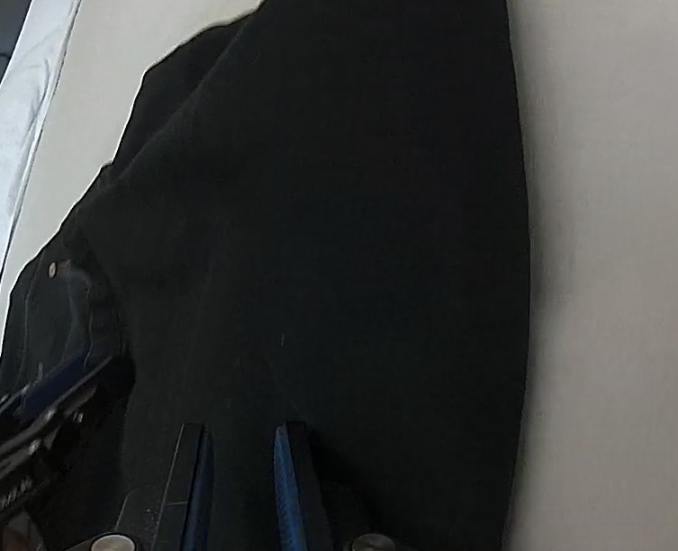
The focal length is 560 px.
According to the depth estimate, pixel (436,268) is 0.107 meters from the camera.
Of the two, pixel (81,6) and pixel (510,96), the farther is pixel (81,6).
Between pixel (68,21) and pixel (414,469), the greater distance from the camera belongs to pixel (68,21).
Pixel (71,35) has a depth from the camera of 1.019 meters.
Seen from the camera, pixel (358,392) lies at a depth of 0.114 meters.
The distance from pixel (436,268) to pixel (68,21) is 1.325 meters.
